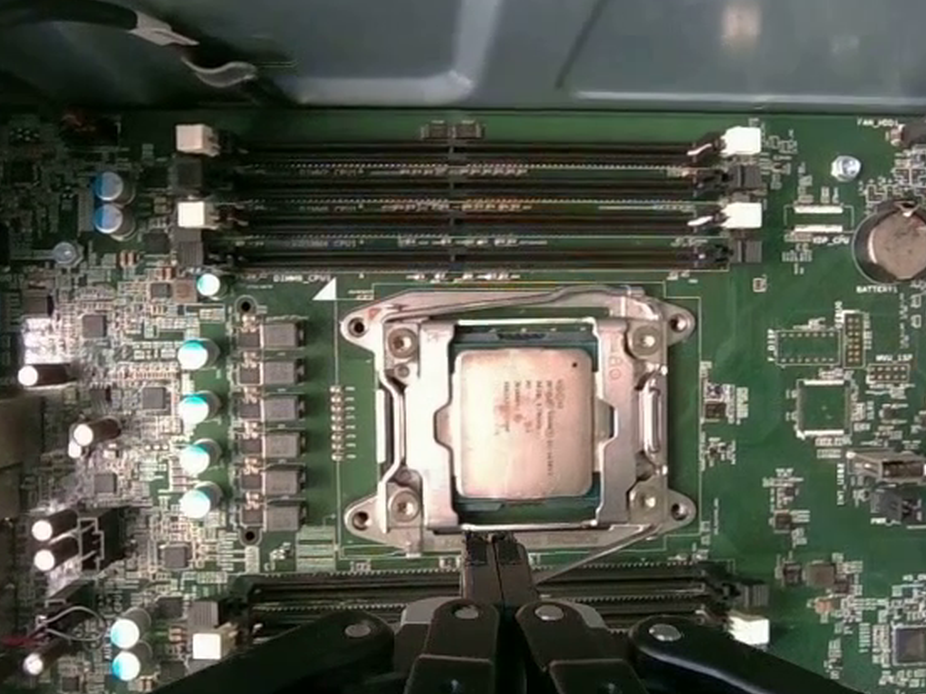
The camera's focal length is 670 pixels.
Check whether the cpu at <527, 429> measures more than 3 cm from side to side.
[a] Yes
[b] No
a
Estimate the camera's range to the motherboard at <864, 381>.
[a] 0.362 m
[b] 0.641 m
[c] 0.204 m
c
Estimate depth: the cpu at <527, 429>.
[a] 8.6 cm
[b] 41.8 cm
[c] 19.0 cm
c
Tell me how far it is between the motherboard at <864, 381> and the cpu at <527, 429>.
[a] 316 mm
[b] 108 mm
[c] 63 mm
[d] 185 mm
b
